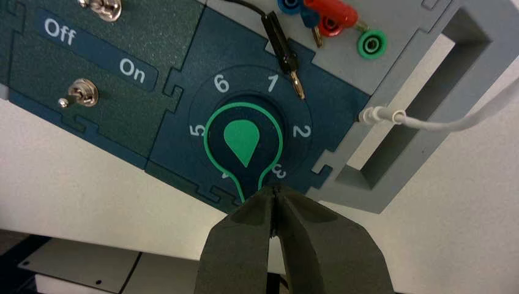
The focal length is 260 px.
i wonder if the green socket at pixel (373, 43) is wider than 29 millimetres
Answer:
No
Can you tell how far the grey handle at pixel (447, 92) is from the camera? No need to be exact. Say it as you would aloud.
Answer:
One hundred thirty-four millimetres
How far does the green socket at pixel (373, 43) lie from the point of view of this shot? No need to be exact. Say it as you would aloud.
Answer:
One hundred thirty-one millimetres
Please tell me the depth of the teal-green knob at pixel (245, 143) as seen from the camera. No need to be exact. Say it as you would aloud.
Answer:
One hundred thirty-five millimetres
